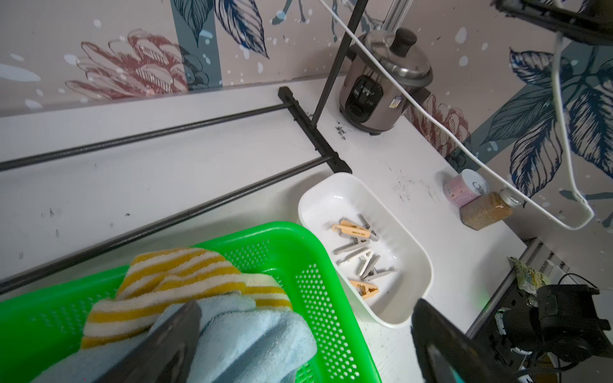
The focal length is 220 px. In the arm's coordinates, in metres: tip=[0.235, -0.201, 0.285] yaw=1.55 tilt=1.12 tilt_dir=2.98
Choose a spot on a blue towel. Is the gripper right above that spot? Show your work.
Blue towel: pixel (248, 338)
Where the gripper would land: (264, 334)
Gap right in the picture ≈ -0.016 m
Gap up in the picture ≈ -0.004 m
Picture right, in the arm's axes = (cos(yaw), sin(yaw)) = (cos(1.55), sin(1.55)) = (0.021, 1.000)
Picture up, in the arm's axes = (-sin(yaw), cos(yaw)) = (-1.000, 0.021)
Move = gap right * picture right + gap up * picture up = -0.016 * (0.021, 1.000) + (-0.004) * (-1.000, 0.021) = (0.004, -0.016) m
Target = tip + move = (0.235, -0.201) + (0.004, -0.016) = (0.239, -0.217) m
Distance to move = sqrt(0.004^2 + (-0.016)^2) = 0.016 m
Lined up (within 0.02 m)? 0.016 < 0.02, so yes
